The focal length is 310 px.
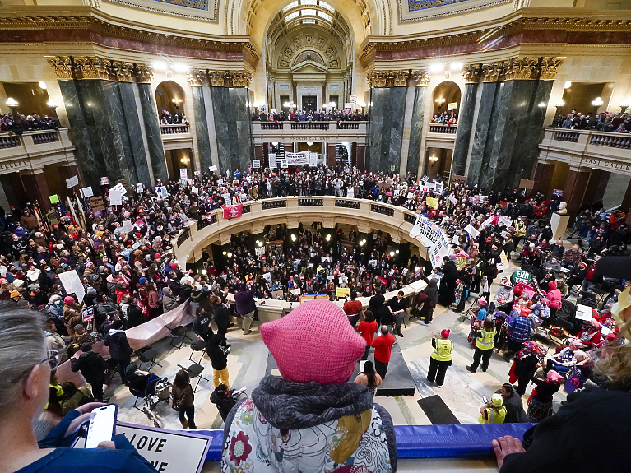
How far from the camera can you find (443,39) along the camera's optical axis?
20266mm

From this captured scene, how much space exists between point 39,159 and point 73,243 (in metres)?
7.35

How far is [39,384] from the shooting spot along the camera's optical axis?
1.15 metres

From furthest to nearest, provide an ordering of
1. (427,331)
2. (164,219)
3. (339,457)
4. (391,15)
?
(391,15) > (164,219) > (427,331) > (339,457)

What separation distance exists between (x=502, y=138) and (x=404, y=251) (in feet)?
27.8

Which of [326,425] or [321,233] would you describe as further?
[321,233]

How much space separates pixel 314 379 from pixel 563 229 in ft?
54.0

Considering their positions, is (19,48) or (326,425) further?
(19,48)

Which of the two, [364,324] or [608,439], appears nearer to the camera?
[608,439]

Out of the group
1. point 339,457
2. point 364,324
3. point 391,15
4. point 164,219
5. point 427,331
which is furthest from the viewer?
point 391,15

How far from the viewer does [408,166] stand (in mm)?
23556

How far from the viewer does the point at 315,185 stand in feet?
66.3

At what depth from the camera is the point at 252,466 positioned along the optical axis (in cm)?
149

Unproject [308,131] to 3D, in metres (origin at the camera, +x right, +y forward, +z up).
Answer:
(-0.52, 24.48, 8.25)

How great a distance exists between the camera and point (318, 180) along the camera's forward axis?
20281 millimetres

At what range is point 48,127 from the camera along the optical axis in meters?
16.5

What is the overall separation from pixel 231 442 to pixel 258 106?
2972 cm

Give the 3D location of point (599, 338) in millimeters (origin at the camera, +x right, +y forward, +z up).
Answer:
(5640, 6159, -2029)

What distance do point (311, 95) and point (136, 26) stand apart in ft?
81.7

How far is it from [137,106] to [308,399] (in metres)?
23.2

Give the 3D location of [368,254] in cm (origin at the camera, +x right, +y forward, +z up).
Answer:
(342, 1996, -116)

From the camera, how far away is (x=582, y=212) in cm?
1502

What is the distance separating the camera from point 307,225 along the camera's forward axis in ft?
68.8
